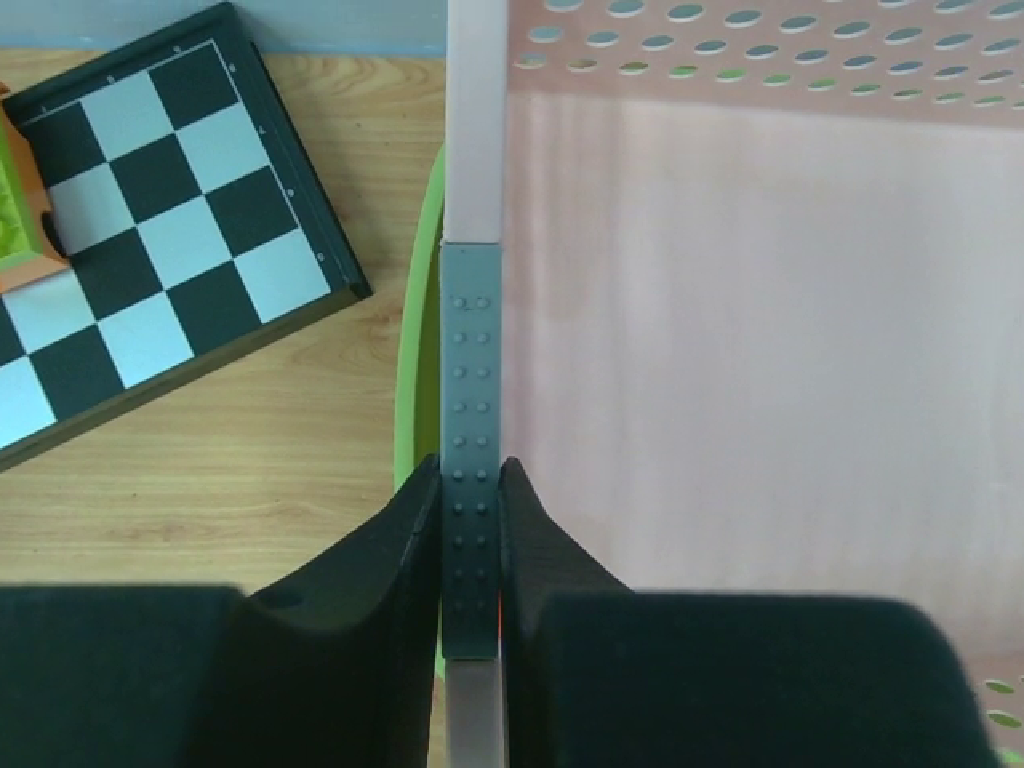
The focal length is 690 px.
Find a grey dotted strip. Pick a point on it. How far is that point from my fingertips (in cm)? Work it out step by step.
Where the fingertips would meet: pixel (473, 470), depth ≈ 14.9 cm
Grey dotted strip: pixel (471, 263), depth ≈ 12.4 cm
Ahead = object depth − fingertip depth = 12.4 − 14.9 = -2.5 cm
Right of the fingertips ≈ 0.1 cm
Down from the fingertips ≈ -4.0 cm
Distance = √(ahead² + right² + down²) = √((-2.5)² + 0.1² + (-4.0)²) = 4.7 cm
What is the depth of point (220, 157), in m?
0.33
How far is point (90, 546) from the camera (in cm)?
35.3
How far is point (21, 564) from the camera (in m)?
0.35
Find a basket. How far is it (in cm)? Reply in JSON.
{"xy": [834, 208], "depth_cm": 21.9}
